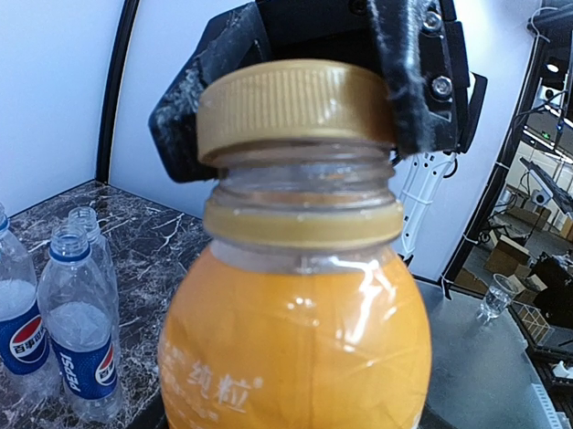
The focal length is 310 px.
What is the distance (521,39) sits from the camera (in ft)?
1.715

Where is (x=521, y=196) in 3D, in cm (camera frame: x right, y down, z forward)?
(60.5, -4.7, 65.1)

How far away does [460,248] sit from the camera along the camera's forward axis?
2.382 ft

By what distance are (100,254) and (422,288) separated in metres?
0.719

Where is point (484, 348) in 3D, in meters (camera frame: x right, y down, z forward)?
(0.443, 0.295, 0.558)

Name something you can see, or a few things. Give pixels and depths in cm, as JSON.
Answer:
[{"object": "orange cap", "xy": [291, 109], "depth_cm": 5.6}, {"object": "orange bottle", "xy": [286, 343], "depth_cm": 4.8}]

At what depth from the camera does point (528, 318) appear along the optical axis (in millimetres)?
2090

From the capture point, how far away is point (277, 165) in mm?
55

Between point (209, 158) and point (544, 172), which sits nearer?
point (209, 158)

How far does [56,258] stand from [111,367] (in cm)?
12.0

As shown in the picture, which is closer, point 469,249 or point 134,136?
point 469,249

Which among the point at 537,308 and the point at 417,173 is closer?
the point at 417,173

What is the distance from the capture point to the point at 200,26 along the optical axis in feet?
2.125

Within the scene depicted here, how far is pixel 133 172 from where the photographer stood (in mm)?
818

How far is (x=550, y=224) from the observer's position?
347.4cm

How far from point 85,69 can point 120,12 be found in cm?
18.6

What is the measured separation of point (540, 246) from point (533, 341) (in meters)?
3.858

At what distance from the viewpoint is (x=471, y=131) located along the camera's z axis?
1.331ft
